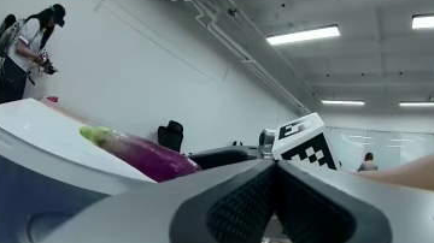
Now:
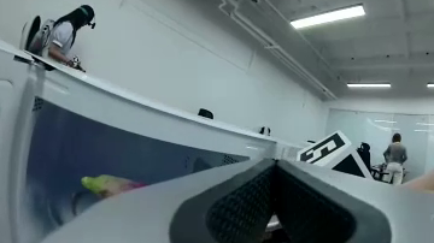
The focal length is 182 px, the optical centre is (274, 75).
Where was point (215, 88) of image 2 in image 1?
[187, 100]
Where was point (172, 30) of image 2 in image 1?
[147, 38]
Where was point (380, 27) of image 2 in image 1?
[356, 46]
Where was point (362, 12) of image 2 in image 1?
[337, 33]
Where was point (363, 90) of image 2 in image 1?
[338, 107]
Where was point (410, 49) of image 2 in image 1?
[384, 69]
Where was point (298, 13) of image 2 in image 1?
[275, 29]
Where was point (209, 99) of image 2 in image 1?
[180, 110]
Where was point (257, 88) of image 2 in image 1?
[230, 101]
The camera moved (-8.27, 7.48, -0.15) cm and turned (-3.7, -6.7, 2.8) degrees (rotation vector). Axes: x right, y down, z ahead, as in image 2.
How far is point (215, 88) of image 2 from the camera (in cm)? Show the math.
In image 1: (187, 100)
Lens distortion: too large to triangulate
Estimated depth ≈ 328.6 cm
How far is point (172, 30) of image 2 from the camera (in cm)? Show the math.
In image 1: (147, 38)
Lens distortion: too large to triangulate
Estimated depth ≈ 270.8 cm
